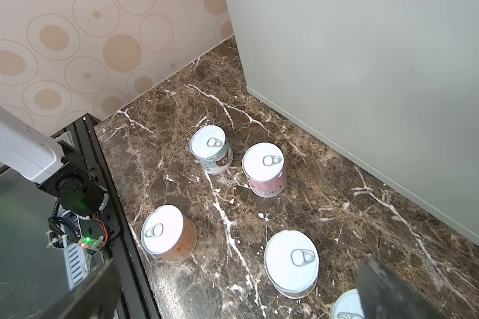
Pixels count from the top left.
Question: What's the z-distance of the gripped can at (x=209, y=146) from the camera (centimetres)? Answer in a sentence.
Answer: Along the camera's viewing axis, the gripped can at (x=209, y=146) is 48.9 cm out.

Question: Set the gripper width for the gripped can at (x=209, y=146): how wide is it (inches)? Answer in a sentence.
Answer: The real-world width of the gripped can at (x=209, y=146) is close to 2.7 in.

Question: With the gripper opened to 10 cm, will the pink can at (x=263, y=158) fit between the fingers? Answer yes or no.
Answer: yes

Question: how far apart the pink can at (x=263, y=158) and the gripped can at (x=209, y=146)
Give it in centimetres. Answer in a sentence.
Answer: The straight-line distance between the pink can at (x=263, y=158) and the gripped can at (x=209, y=146) is 11.3 cm.

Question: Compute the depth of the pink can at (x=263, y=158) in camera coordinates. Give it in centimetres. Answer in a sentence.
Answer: The pink can at (x=263, y=158) has a depth from the camera of 44.6 cm.

